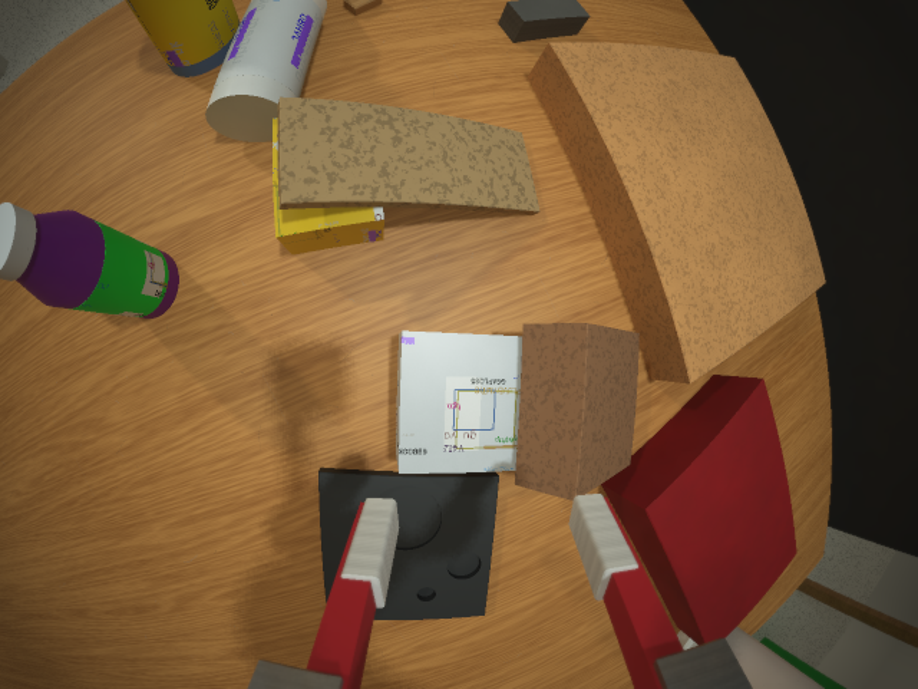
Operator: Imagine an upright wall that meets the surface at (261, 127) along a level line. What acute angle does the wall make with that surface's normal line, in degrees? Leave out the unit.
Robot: 90
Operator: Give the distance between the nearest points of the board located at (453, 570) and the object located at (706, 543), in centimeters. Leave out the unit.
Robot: 8
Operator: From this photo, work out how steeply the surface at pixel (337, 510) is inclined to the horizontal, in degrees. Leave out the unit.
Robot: 0
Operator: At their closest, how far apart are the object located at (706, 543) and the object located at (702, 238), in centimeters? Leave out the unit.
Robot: 3
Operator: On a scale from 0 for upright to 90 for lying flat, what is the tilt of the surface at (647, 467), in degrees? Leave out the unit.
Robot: 0
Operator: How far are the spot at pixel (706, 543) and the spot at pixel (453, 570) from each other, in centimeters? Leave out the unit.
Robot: 19
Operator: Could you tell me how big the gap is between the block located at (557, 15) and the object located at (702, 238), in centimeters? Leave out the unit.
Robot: 4
